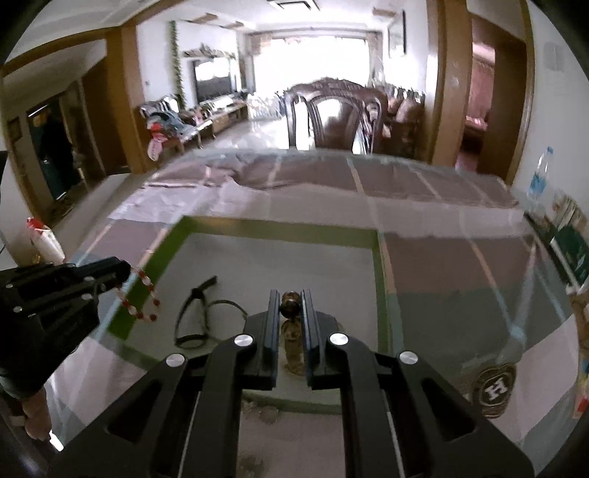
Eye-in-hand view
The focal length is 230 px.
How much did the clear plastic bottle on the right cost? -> Can't tell from the photo.
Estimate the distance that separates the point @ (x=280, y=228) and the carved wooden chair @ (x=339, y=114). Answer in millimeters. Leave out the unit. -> 770
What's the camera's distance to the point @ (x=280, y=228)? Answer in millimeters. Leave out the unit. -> 285
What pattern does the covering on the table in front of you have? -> It has broad stripes in muted shades, crossed by thin pale lines.
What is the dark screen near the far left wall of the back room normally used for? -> It looks like a television, which is normally used for watching programmes and videos.
